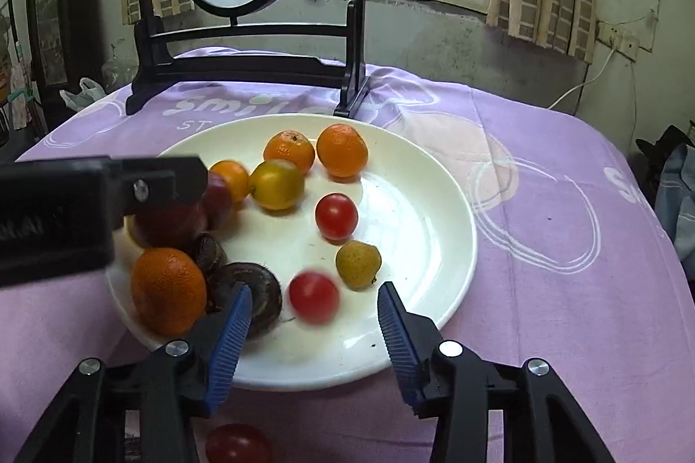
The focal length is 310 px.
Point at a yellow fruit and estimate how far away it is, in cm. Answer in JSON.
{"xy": [276, 182], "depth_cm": 21.2}
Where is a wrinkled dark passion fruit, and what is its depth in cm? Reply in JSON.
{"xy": [264, 287], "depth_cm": 15.4}
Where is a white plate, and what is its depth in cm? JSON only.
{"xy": [415, 214], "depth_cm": 22.5}
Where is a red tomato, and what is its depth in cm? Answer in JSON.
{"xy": [239, 450], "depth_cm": 9.8}
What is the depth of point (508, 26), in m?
0.54
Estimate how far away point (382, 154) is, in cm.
26.7
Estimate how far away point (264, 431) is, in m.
0.12
